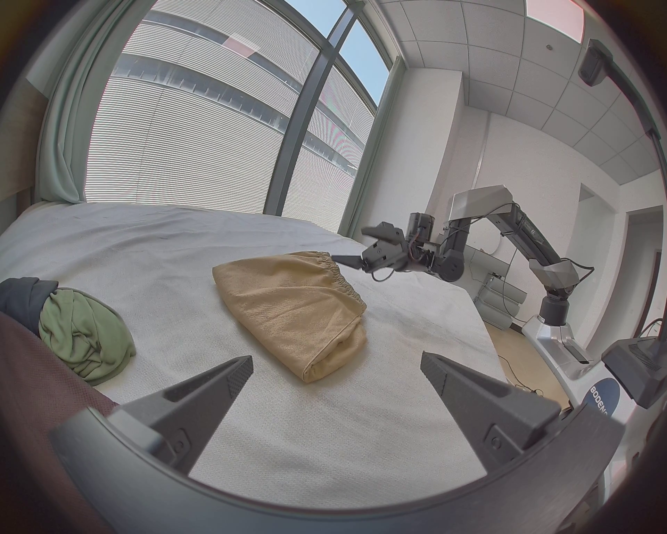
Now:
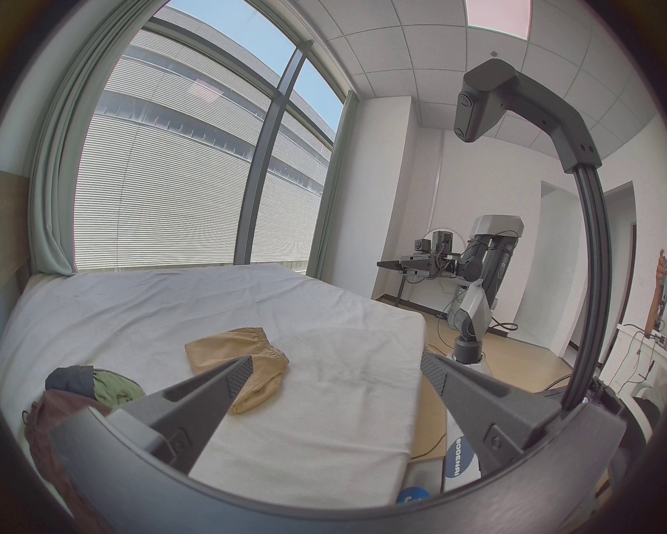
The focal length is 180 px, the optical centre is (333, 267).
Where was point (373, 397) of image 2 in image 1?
[469, 360]
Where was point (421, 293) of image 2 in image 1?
hidden
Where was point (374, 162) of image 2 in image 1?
[419, 131]
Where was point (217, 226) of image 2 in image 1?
[251, 172]
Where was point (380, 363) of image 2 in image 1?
[456, 325]
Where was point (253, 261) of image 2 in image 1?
[284, 216]
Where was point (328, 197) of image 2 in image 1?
[367, 162]
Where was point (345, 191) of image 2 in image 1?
[386, 157]
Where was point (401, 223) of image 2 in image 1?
[438, 200]
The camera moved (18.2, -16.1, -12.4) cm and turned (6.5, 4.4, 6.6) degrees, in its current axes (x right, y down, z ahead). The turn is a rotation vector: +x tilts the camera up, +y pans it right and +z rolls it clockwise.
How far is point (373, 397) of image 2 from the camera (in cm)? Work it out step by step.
In image 1: (469, 360)
Lens distortion: too large to triangulate
Depth: about 42.6 cm
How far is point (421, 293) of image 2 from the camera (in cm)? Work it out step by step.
In image 1: hidden, so can't triangulate
Depth: about 258.8 cm
